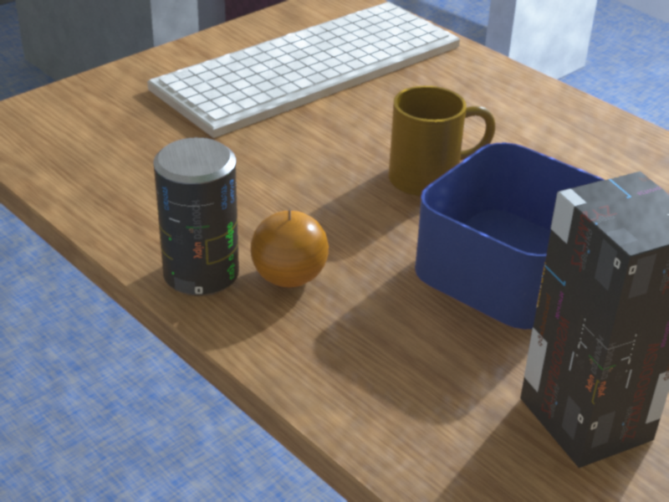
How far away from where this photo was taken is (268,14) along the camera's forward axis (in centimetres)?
137.1

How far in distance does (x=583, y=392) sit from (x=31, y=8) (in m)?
2.58

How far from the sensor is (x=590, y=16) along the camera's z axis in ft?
10.22

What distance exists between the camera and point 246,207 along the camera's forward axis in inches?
40.47

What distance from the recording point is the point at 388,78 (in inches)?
48.98

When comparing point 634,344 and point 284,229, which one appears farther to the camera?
point 284,229

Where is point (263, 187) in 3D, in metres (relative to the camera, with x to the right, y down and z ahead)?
(-0.070, -0.062, 1.056)

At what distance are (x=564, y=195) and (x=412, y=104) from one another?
373mm

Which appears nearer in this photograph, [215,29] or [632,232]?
[632,232]

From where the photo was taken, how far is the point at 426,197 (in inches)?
36.54

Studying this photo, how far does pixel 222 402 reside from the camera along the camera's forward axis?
6.784ft

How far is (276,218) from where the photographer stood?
0.91 metres

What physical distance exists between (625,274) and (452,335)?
0.790 ft

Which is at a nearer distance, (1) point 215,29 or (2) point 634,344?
(2) point 634,344

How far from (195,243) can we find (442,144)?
0.893 ft

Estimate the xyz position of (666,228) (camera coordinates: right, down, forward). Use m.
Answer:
(0.211, -0.014, 0.686)

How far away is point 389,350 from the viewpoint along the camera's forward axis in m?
0.87
